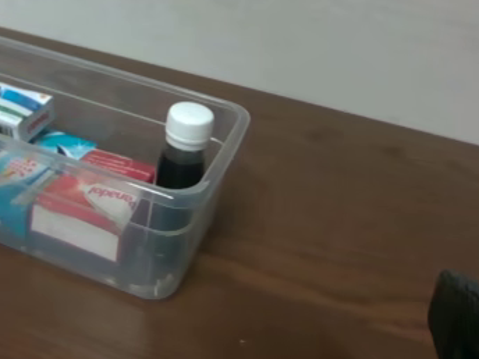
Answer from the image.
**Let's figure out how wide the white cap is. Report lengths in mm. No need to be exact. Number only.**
28

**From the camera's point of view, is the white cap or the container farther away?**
container

